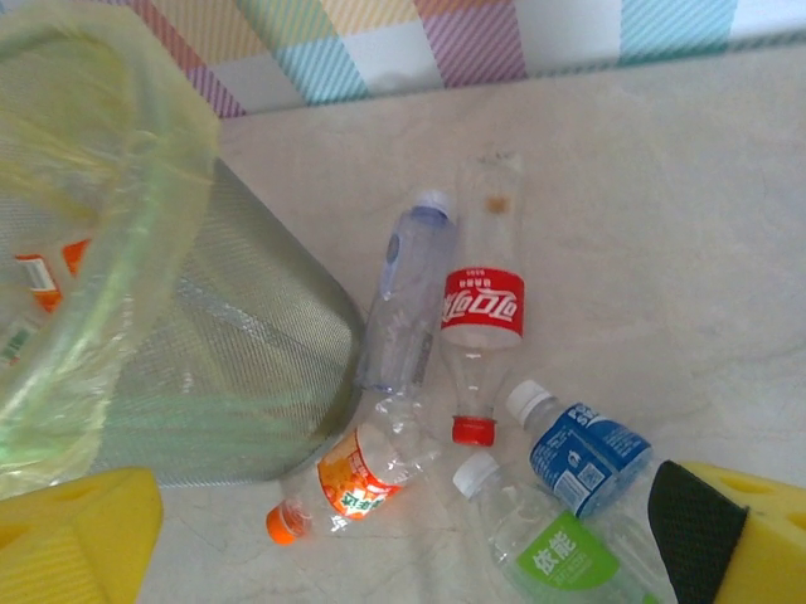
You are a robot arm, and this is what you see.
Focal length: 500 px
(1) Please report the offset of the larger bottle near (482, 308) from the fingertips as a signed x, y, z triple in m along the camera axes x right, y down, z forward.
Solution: 0.060, -0.031, 0.265
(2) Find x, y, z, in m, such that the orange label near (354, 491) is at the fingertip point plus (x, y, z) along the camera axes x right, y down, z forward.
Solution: -0.032, 0.098, 0.257
